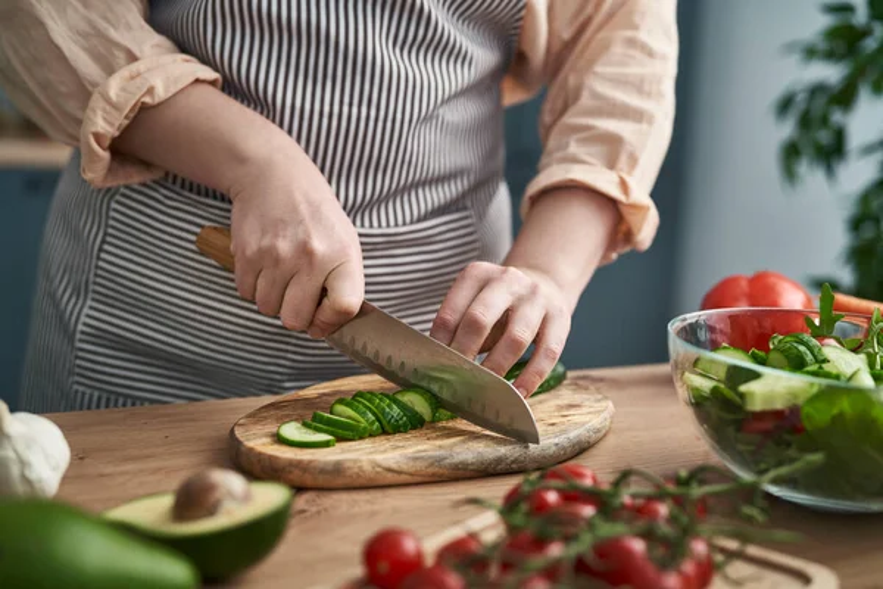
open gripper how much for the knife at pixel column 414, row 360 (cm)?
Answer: Just about 3.9 cm.
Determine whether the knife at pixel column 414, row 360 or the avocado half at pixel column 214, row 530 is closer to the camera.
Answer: the avocado half
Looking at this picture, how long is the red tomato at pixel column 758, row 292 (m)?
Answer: Looks like 0.087 m.
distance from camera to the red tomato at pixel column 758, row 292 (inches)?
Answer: It's about 49.8 in away.
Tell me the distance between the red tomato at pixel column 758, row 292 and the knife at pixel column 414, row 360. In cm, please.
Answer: Estimated: 35.2 cm.
